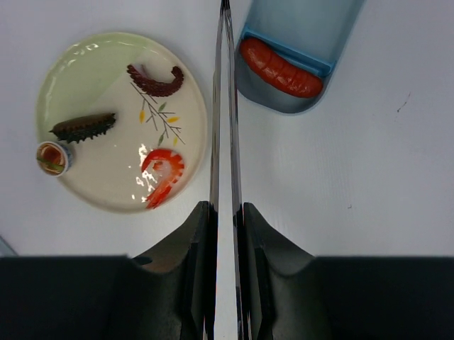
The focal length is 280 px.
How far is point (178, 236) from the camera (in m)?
0.096
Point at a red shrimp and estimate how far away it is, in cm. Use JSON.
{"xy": [161, 156], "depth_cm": 32.4}
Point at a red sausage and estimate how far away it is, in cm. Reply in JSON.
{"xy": [291, 79], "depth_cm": 27.9}
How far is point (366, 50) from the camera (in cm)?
29.8
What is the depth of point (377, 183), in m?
0.321
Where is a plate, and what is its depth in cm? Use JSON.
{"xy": [89, 81], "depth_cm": 32.0}
